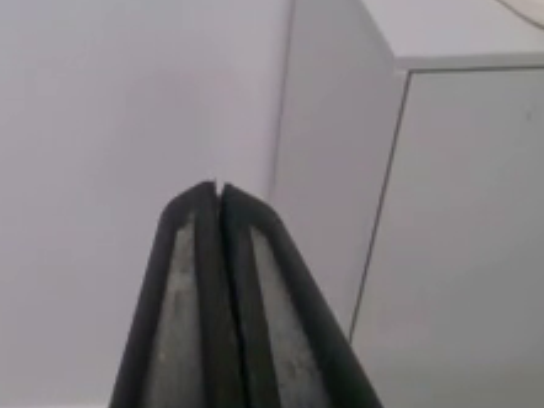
distance from camera to pixel (38,367)? 833 mm
From pixel (392,197), how far is pixel (269,92)? 252 mm
i need the depth for pixel (254,23) 645 mm
Compute the depth of pixel (392,197) in camera coordinates. 457 mm
300 mm: is pixel (382,315) farther than that from the camera? Yes
At what distance from the camera does pixel (422,389) appear? 582 mm
Distance of pixel (269,92) from the lens? 682 mm
